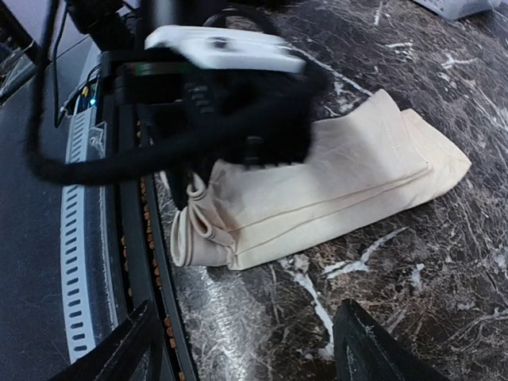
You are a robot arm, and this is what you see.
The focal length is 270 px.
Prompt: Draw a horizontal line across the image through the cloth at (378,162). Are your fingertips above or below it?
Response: The fingertips appear below the cloth at (378,162) in the image.

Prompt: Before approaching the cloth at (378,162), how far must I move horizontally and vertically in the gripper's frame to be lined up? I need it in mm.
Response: In the tool frame, pointing the fingers straight at the cloth at (378,162) calls for a shift of 98 millimeters to the right and 26 millimeters up.

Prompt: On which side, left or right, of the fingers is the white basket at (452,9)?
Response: Right, as far as I can tell.

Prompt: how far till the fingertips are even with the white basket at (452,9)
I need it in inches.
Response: Approximately 10.7 inches.

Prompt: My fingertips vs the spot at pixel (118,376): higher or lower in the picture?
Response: In the picture, the fingertips appear higher than the spot at pixel (118,376).

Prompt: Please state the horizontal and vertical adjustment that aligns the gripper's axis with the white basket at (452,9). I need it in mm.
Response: The gripper should go 289 millimeters to the right and 211 millimeters up.

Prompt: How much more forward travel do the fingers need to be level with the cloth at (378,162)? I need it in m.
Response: Still 0.117 meters.

